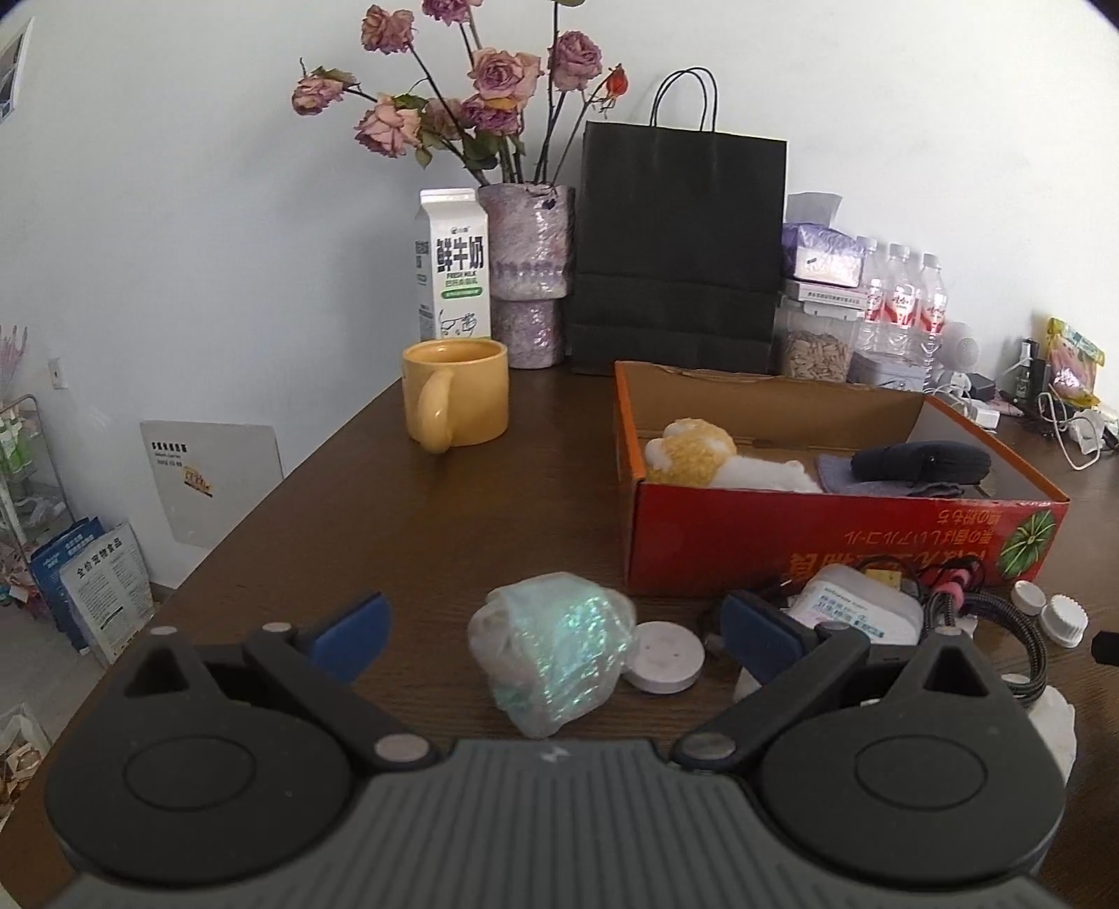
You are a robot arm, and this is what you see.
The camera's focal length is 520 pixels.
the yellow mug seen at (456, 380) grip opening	9 cm.
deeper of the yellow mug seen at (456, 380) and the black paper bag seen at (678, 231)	The black paper bag.
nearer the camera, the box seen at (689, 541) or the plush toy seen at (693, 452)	The box.
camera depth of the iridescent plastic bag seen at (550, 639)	17 cm.
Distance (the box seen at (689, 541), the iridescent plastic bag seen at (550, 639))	11 cm.
